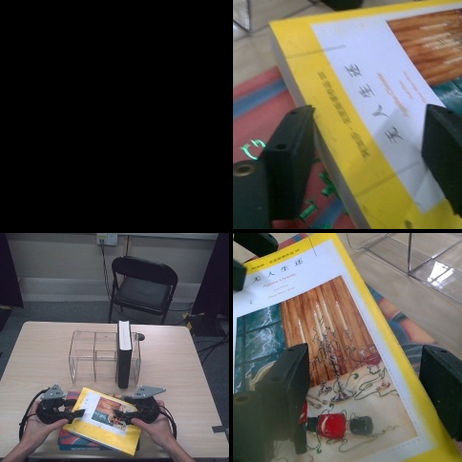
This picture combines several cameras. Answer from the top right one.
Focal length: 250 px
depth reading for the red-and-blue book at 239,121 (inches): 4
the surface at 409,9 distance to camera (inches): 6
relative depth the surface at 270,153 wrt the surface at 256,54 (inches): -5
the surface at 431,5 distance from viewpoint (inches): 7
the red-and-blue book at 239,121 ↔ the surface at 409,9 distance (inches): 5
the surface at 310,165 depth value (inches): 3
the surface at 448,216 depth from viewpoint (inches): 3
